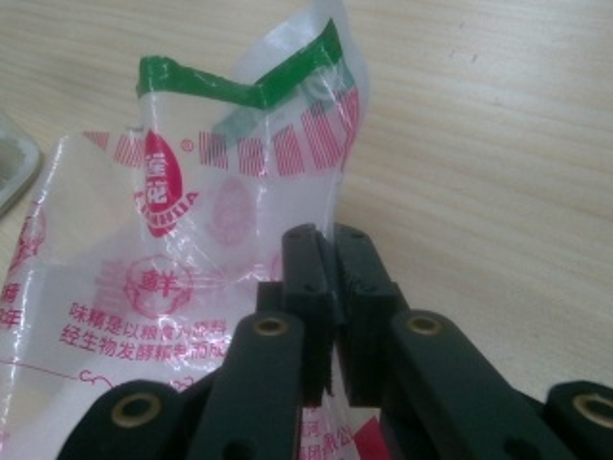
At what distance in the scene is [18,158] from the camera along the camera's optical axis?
0.198 m

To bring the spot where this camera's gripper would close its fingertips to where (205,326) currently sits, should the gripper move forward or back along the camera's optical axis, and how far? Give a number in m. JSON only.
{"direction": "forward", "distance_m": 0.023}

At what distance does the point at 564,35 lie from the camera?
0.199m

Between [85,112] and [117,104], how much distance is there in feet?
0.066

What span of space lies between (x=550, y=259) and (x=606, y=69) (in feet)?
0.325

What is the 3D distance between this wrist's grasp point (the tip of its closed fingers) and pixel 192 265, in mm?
55

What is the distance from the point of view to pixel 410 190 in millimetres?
168

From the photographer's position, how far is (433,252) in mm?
153

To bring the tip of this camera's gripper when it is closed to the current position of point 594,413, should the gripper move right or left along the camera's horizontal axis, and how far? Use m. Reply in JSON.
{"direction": "right", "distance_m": 0.035}

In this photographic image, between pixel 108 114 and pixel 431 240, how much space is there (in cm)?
18.4

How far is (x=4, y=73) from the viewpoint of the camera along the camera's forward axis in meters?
0.267

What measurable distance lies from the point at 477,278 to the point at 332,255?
0.073 meters

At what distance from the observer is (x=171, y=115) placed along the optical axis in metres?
0.140

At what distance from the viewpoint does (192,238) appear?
0.145m

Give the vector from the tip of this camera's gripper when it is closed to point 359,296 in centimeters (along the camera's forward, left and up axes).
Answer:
(-3.7, -0.7, -0.5)

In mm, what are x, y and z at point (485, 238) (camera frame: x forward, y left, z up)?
(153, -64, -3)

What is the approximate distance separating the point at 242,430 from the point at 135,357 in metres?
0.092

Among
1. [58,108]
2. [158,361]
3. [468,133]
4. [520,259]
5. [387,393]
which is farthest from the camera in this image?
[58,108]

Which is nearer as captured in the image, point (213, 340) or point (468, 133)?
point (213, 340)

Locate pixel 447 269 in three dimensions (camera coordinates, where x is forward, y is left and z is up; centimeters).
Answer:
(14.9, -4.9, -1.4)

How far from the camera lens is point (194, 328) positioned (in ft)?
0.445

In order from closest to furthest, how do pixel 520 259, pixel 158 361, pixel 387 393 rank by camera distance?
pixel 387 393
pixel 158 361
pixel 520 259

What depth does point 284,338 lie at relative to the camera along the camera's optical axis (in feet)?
0.220

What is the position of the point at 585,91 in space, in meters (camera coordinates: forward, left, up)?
(0.181, -0.117, 0.058)

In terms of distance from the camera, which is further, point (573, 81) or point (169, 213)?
point (573, 81)

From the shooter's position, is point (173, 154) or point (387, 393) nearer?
point (387, 393)

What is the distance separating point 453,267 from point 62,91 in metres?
0.242
